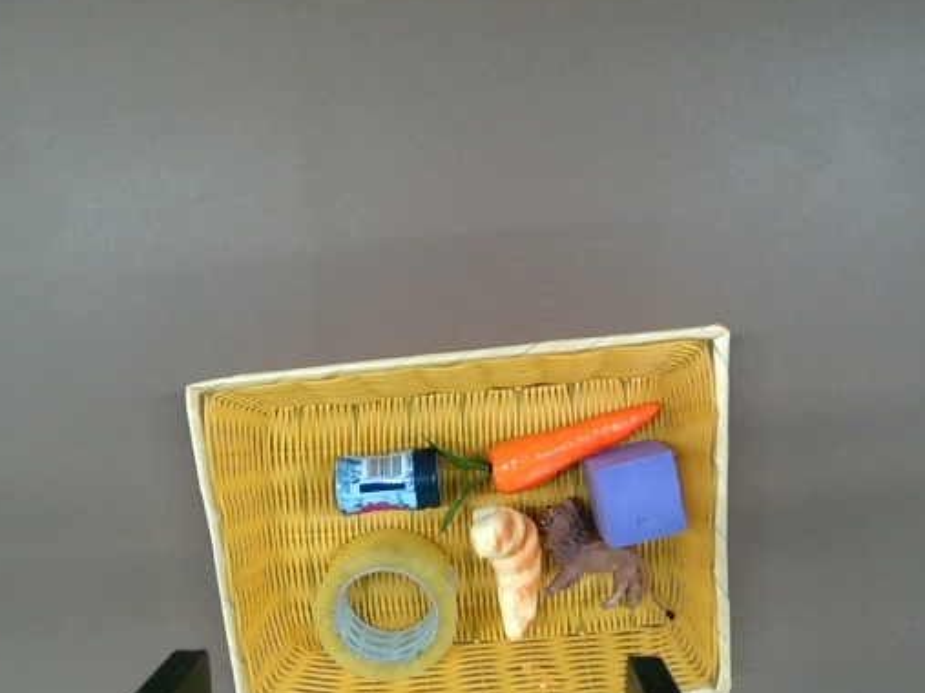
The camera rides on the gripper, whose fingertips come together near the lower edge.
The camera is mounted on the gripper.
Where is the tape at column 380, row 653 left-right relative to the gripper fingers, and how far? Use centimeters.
5.8 cm to the left.
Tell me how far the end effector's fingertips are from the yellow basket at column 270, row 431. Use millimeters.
431 mm.
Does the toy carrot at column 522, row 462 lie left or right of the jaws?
Right.
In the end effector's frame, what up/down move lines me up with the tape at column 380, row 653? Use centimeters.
17.6 cm down.
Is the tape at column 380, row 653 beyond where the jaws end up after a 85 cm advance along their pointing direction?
No.
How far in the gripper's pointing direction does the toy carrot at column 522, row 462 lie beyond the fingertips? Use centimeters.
37.2 cm.
